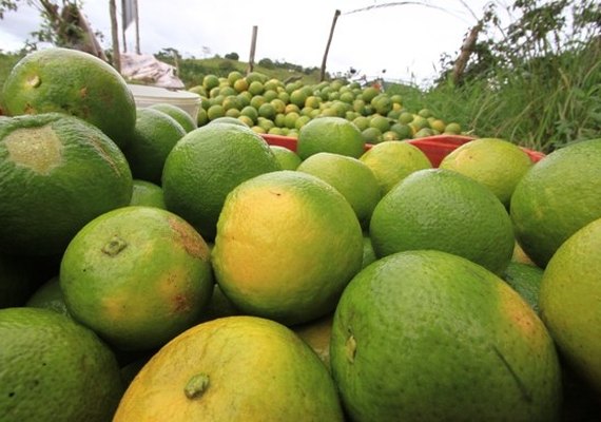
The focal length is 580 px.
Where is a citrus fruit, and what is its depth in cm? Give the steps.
Pixel: (286, 247)
Endpoints: (269, 318), (304, 173)
Span in pixels = √((304 − 269)² + (318 − 173)²) = 149 px
True span ≈ 7.5 cm
Depth = focal length × true span / span in pixels = 580 × 7.5 / 149 = 29.2 cm
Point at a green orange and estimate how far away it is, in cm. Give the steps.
Pixel: (137, 276)
Endpoints: (60, 280), (211, 273)
Span in pixels = √((211 − 60)² + (280 − 273)²) = 151 px
True span ≈ 7.4 cm
Depth = focal length × true span / span in pixels = 580 × 7.4 / 151 = 28.4 cm
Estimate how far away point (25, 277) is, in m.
0.32
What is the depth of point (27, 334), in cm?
26.6
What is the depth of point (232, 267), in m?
0.29
